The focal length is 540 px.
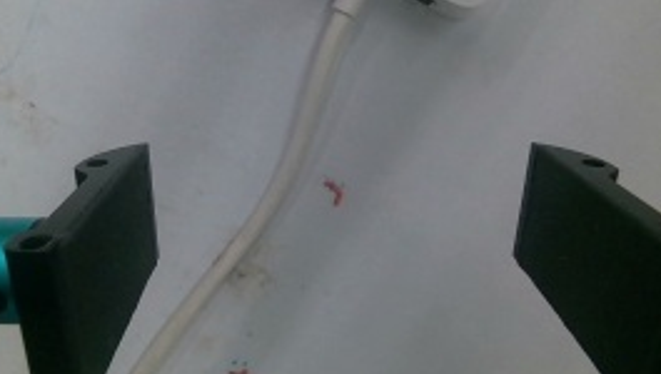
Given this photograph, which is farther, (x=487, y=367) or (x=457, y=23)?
(x=487, y=367)

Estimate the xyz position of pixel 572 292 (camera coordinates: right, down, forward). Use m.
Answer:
(0.043, 0.019, 0.100)

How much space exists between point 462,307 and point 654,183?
0.09 meters

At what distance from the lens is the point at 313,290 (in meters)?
0.24

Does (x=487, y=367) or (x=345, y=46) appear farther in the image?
(x=487, y=367)

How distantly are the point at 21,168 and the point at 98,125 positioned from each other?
45 millimetres

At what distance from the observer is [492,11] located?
216 mm

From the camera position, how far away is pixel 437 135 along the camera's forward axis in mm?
226

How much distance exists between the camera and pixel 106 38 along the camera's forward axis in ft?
0.74

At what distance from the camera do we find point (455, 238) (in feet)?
0.76

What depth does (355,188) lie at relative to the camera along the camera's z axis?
0.760ft

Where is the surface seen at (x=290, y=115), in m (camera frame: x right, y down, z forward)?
(-0.017, -0.030, 0.227)

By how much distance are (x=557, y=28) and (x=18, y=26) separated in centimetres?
22.7

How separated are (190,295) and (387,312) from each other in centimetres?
8.9

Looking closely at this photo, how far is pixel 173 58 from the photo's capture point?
22.6 cm

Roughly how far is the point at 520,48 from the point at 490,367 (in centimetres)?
13.5

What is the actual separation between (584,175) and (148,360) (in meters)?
0.22

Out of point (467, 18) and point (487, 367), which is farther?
point (487, 367)

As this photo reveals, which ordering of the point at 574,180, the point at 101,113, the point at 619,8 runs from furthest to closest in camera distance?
the point at 101,113 > the point at 619,8 > the point at 574,180

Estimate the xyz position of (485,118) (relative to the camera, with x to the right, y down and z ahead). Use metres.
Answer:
(0.062, -0.028, 0.223)

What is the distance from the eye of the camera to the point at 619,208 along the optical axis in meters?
0.09

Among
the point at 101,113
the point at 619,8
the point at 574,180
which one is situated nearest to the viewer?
the point at 574,180

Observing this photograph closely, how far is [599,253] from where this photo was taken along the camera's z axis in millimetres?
92
